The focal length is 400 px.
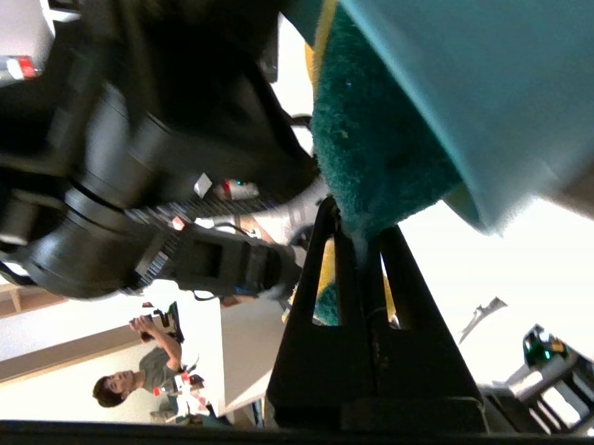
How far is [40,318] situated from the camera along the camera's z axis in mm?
4313

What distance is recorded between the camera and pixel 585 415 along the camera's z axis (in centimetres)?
80.0

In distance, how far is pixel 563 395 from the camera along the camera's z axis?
0.865 m

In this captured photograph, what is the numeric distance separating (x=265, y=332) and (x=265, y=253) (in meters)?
1.646

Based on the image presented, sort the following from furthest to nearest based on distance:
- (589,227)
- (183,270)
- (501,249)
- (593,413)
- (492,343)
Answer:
(492,343) > (593,413) > (183,270) > (501,249) > (589,227)

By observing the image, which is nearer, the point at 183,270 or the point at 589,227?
the point at 589,227

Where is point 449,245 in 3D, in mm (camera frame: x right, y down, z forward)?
(144, 21, 369)

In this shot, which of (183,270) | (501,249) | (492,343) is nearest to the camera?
(501,249)

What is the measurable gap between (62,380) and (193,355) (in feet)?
6.797

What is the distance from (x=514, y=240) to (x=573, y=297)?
0.057 metres

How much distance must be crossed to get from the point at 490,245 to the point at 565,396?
78.5 centimetres

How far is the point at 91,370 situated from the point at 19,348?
4.904 feet

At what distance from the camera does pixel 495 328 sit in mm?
1079

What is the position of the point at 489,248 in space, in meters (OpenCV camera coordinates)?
(0.163, 0.022, 0.331)

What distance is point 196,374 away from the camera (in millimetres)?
1640

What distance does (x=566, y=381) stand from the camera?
0.867 metres

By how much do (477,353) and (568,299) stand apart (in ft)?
3.238

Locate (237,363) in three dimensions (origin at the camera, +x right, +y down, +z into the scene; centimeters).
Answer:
(-26.8, 64.5, 184.5)

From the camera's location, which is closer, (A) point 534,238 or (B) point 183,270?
(A) point 534,238

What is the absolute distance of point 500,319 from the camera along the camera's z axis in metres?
1.059

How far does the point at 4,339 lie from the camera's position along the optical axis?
13.493ft

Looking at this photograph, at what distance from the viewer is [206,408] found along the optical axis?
1.692m
